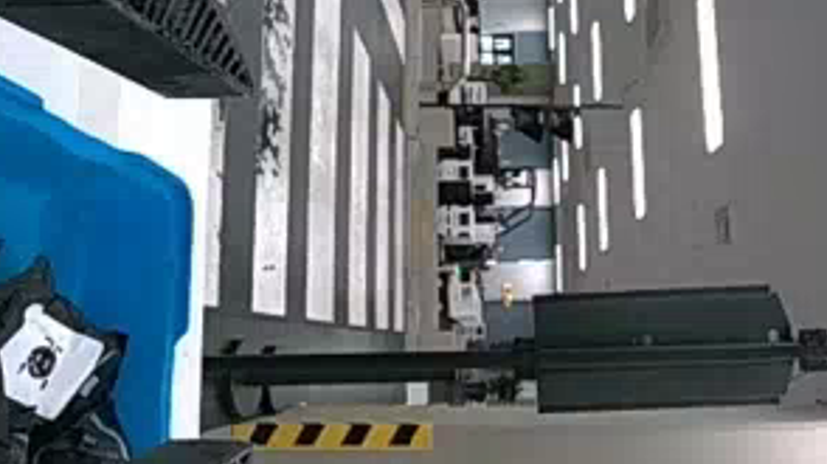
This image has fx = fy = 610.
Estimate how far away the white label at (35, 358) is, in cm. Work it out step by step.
Physical span ≈ 5.6 cm
Opposite edges: (9, 342), (81, 386)
Apparent span = √((81 - 9)² + (386 - 342)²) = 84 px
Depth = focal length × physical span / apparent span = 610 × 5.6 / 84 = 40.7 cm
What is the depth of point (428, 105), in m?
7.27
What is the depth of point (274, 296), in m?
2.90
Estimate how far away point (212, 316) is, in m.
2.29
